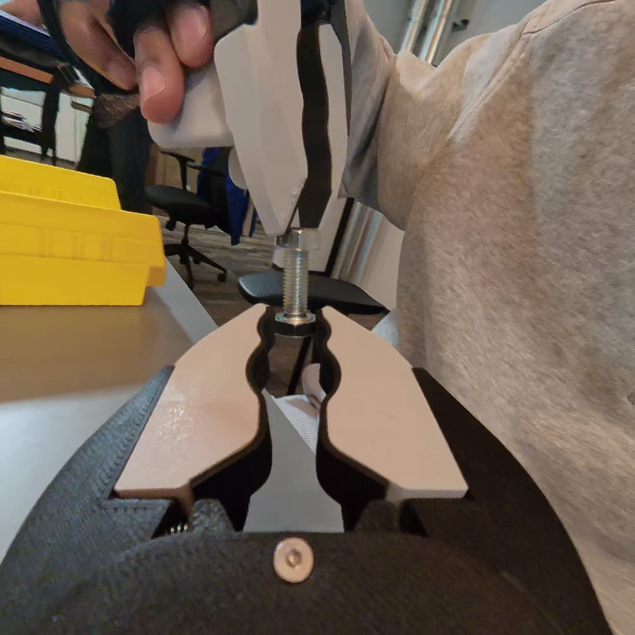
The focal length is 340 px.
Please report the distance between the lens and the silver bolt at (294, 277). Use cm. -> 12.5
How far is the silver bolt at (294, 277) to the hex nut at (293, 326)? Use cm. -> 1.8
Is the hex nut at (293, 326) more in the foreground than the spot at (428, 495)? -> no
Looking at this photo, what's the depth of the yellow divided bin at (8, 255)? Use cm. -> 27.0
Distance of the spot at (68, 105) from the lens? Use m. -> 3.641
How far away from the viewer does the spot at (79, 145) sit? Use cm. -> 386.9
